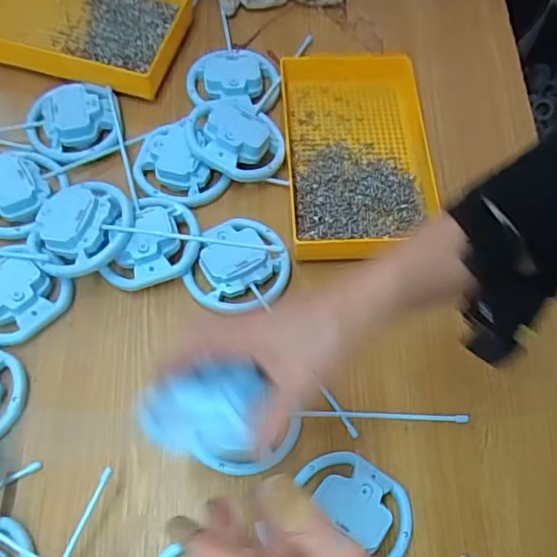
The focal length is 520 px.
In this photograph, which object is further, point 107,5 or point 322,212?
point 107,5

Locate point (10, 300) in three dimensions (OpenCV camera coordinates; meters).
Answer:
(-0.246, 0.026, 0.483)

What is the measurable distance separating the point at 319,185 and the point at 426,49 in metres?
0.350

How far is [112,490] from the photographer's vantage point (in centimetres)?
42.8

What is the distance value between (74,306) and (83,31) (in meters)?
0.382

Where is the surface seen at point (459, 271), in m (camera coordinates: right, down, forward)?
(0.113, 0.000, 0.325)

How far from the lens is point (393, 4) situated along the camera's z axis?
80.6cm

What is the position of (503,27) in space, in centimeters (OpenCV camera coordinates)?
(33.6, -35.6, 84.7)

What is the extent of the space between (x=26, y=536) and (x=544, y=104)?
150.0 cm

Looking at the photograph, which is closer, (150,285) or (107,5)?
(150,285)

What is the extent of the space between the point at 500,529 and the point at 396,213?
0.328m

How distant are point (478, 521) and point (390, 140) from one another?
0.423 m

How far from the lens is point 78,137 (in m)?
0.613

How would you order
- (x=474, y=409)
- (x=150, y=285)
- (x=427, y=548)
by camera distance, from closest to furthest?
(x=427, y=548) → (x=474, y=409) → (x=150, y=285)

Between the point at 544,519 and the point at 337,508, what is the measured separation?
0.188 m

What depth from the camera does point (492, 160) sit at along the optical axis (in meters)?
0.889

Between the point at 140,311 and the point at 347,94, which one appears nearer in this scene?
the point at 140,311

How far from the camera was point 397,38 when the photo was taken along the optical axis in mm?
768

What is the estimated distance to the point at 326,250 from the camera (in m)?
0.523

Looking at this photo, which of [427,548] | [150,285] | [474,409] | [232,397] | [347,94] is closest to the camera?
[232,397]

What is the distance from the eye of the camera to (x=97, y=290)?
52.2cm

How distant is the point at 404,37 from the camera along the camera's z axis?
0.783 m

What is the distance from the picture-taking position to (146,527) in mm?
403
